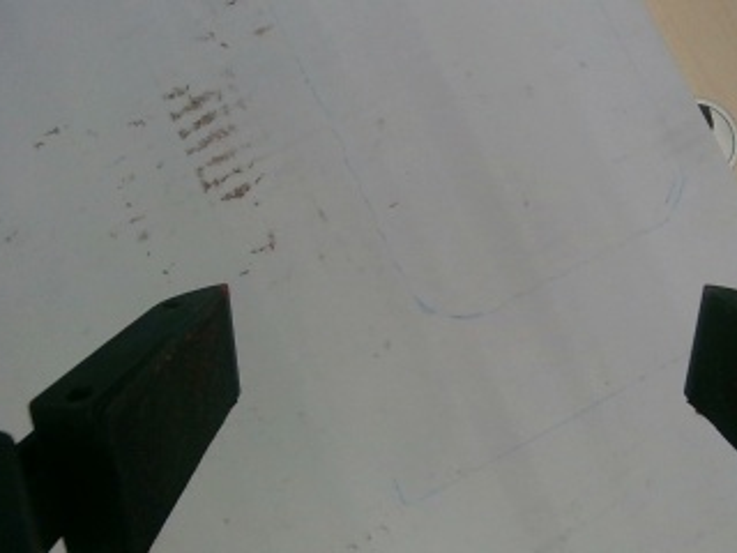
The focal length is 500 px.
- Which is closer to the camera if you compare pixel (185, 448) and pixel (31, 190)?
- Pixel (185, 448).
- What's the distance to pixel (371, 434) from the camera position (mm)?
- Around 269 mm.
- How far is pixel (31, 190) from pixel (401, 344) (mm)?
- Around 216 mm.
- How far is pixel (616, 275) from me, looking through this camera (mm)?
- Around 275 mm.
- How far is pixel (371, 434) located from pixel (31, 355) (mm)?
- Around 183 mm.
